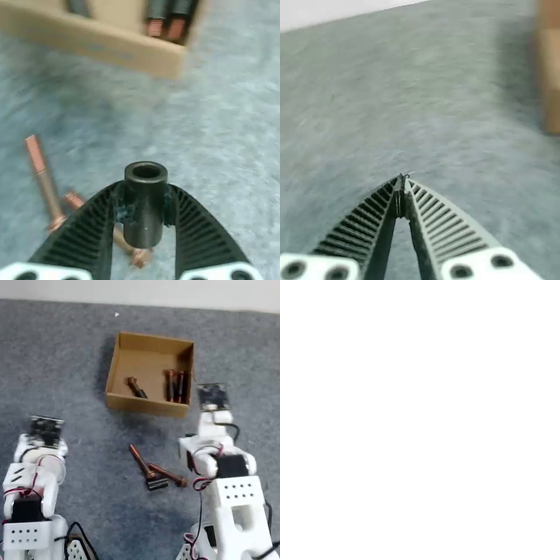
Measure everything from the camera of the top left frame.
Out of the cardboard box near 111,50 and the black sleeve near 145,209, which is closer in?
the black sleeve

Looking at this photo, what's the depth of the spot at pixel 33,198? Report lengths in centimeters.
~20.1 centimeters

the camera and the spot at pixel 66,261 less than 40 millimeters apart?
nope

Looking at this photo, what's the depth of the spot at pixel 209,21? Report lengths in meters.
~0.202 meters

